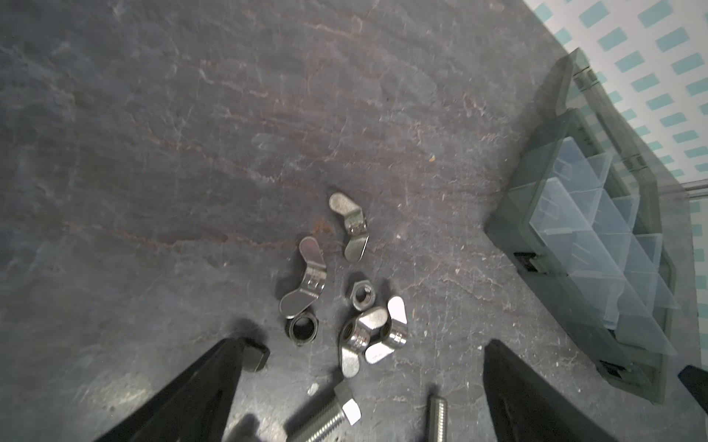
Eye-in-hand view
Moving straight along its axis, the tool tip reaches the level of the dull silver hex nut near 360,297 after 3.7 inches.
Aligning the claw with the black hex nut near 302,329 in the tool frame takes 1.5 inches left and 2.4 inches down.
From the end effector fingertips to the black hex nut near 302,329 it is 3.8 inches.
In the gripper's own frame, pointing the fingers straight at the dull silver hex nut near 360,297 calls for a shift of 0.1 inches right and 2.5 inches down.
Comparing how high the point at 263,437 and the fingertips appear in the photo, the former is lower.
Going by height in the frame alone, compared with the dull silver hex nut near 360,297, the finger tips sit lower.
